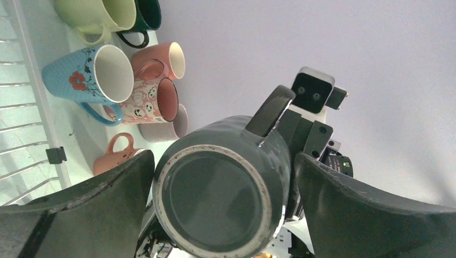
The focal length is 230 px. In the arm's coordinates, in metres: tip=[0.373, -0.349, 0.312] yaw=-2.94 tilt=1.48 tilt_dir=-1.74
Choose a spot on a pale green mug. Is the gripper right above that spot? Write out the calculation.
Pale green mug: at (101, 17)
Where the gripper would land: (226, 157)
Offset right in the image: about 0.079 m (measured in the arm's xy plane; from this camera angle, the point appears left of the landing spot)
Offset up in the image: about 0.240 m
Image right, in the arm's axes = (cos(yaw), sin(yaw)) = (cos(-2.94), sin(-2.94)) = (-0.980, -0.200)
Image up, in the arm's axes = (-sin(yaw), cos(yaw)) = (0.200, -0.980)
Move = offset right * image right + offset up * image up = 0.079 * (-0.980, -0.200) + 0.240 * (0.200, -0.980) = (-0.029, -0.251) m
New position = tip + move = (0.373, -0.349) + (-0.029, -0.251) = (0.344, -0.600) m
Distance to move = sqrt((-0.029)^2 + (-0.251)^2) = 0.253 m
Lined up (within 0.02 m)? 0.253 >= 0.02, so no
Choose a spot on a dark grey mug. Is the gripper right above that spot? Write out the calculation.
Dark grey mug: at (220, 185)
Where the gripper would land: (226, 157)
Offset right in the image: about -0.015 m
Offset up in the image: about -0.018 m
Image right, in the arm's axes = (cos(yaw), sin(yaw)) = (cos(-2.94), sin(-2.94)) = (-0.980, -0.200)
Image up, in the arm's axes = (-sin(yaw), cos(yaw)) = (0.200, -0.980)
Move = offset right * image right + offset up * image up = -0.015 * (-0.980, -0.200) + (-0.018) * (0.200, -0.980) = (0.011, 0.021) m
New position = tip + move = (0.373, -0.349) + (0.011, 0.021) = (0.384, -0.328) m
Distance to move = sqrt(0.011^2 + 0.021^2) = 0.024 m
Lined up (within 0.02 m)? 0.024 >= 0.02, so no
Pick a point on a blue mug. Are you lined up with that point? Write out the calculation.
Blue mug: at (87, 77)
Where the gripper would land: (226, 157)
Offset right in the image: about 0.066 m (measured in the arm's xy plane; from this camera angle, the point appears left of the landing spot)
Offset up in the image: about 0.127 m
Image right, in the arm's axes = (cos(yaw), sin(yaw)) = (cos(-2.94), sin(-2.94)) = (-0.980, -0.200)
Image up, in the arm's axes = (-sin(yaw), cos(yaw)) = (0.200, -0.980)
Move = offset right * image right + offset up * image up = 0.066 * (-0.980, -0.200) + 0.127 * (0.200, -0.980) = (-0.039, -0.138) m
New position = tip + move = (0.373, -0.349) + (-0.039, -0.138) = (0.334, -0.487) m
Distance to move = sqrt((-0.039)^2 + (-0.138)^2) = 0.143 m
Lined up (within 0.02 m)? 0.143 >= 0.02, so no
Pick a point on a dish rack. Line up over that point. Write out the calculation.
Dish rack: at (32, 155)
Where the gripper would land: (226, 157)
Offset right in the image: about 0.089 m (measured in the arm's xy plane; from this camera angle, the point appears left of the landing spot)
Offset up in the image: about 0.035 m
Image right, in the arm's axes = (cos(yaw), sin(yaw)) = (cos(-2.94), sin(-2.94)) = (-0.980, -0.200)
Image up, in the arm's axes = (-sin(yaw), cos(yaw)) = (0.200, -0.980)
Move = offset right * image right + offset up * image up = 0.089 * (-0.980, -0.200) + 0.035 * (0.200, -0.980) = (-0.080, -0.052) m
New position = tip + move = (0.373, -0.349) + (-0.080, -0.052) = (0.293, -0.401) m
Distance to move = sqrt((-0.080)^2 + (-0.052)^2) = 0.095 m
Lined up already (within 0.02 m)? 0.095 >= 0.02, so no
